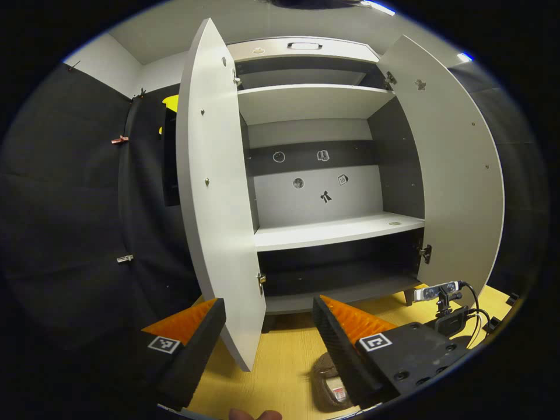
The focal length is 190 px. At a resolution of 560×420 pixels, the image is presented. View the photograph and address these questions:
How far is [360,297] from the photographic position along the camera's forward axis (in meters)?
0.413

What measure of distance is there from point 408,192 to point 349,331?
1.821 ft

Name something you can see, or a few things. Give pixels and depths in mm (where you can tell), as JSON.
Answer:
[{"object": "stand", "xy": [444, 304]}, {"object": "open cabinet", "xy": [337, 230], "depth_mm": 484}, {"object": "shoe", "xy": [329, 379]}]

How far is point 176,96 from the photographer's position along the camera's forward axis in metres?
0.802

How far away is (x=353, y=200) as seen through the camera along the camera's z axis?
26.39 inches

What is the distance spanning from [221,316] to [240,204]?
24.1cm

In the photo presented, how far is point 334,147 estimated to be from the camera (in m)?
0.651

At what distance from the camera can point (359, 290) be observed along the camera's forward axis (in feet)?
1.484

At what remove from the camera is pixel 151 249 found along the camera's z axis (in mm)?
791

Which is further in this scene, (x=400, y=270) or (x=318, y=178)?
(x=318, y=178)

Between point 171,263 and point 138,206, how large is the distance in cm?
39.5

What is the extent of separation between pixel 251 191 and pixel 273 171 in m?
0.143

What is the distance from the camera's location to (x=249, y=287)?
0.314 meters

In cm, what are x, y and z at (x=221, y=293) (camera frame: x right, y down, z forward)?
(-6.6, 11.0, 19.0)

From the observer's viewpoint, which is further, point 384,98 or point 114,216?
point 114,216

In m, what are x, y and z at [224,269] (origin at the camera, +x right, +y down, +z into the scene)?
(-0.068, 0.085, 0.214)

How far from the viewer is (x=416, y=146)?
0.389 m
